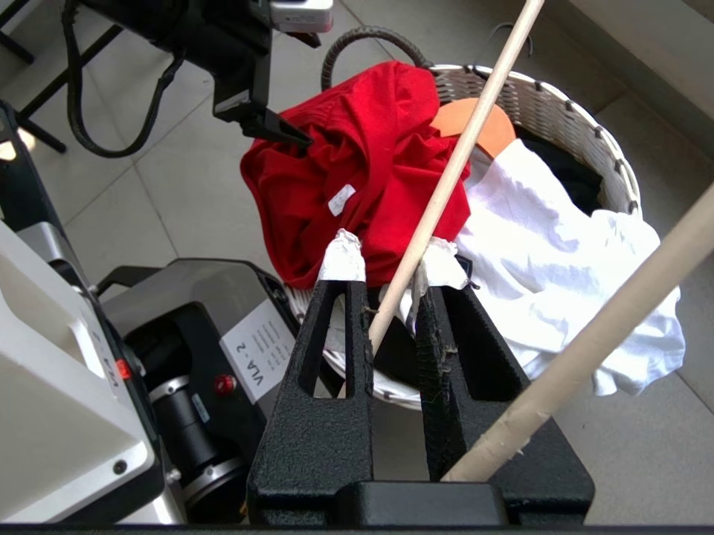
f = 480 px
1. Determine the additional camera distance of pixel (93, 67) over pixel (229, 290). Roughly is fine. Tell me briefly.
67 cm, approximately.
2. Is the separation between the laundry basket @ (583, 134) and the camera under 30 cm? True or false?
False.
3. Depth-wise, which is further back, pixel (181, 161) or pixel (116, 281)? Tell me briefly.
Pixel (181, 161), it's more distant.
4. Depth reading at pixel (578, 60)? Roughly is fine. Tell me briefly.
About 84 cm from the camera.
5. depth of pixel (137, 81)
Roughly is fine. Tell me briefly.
About 128 cm.
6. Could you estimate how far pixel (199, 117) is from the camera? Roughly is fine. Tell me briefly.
116 cm, roughly.
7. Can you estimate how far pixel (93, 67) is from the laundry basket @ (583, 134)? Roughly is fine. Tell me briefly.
About 138 cm.
